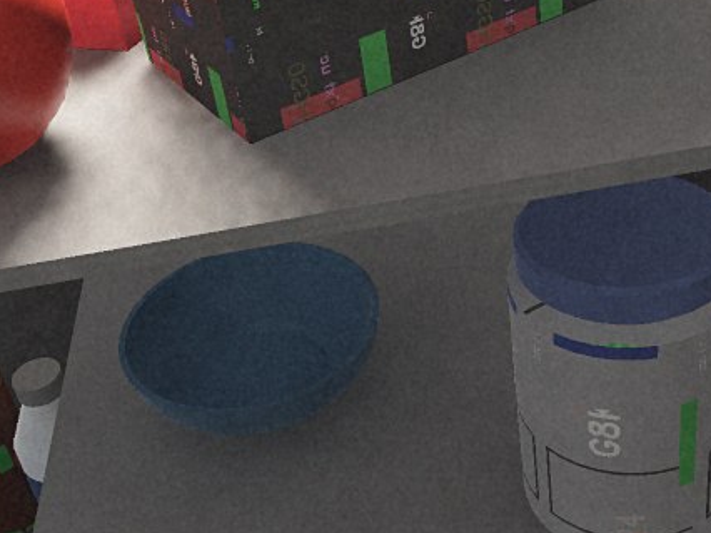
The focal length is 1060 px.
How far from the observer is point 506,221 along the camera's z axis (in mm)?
593

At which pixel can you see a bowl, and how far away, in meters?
(251,338), 0.535 meters

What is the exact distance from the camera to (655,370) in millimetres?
344

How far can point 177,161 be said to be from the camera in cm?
26.0

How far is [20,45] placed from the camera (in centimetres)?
23.9

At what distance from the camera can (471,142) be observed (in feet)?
0.809

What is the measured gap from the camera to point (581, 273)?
0.340 metres
